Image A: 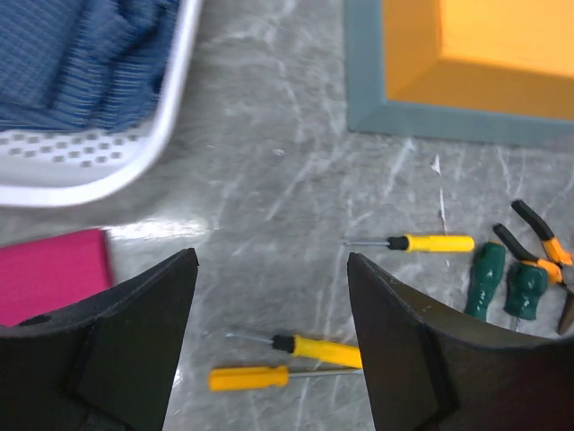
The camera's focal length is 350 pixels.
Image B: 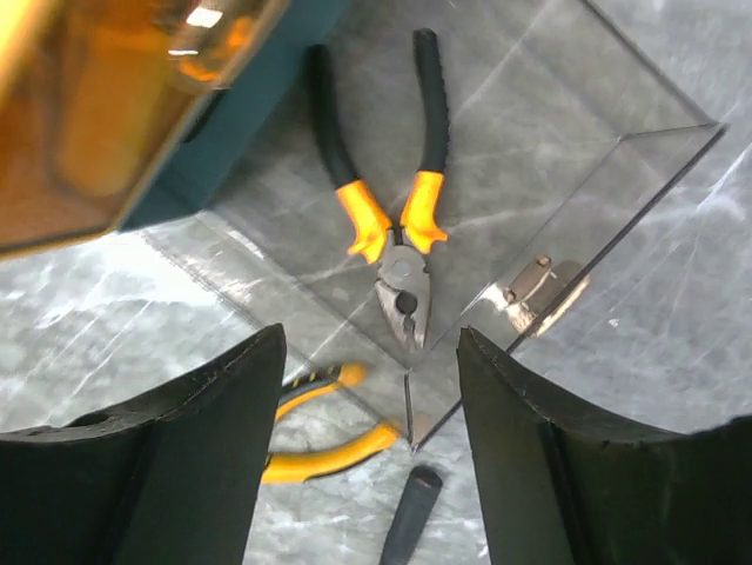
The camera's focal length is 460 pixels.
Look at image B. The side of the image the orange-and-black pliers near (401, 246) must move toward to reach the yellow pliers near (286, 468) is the left.
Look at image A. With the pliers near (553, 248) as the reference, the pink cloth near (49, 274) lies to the left in the picture.
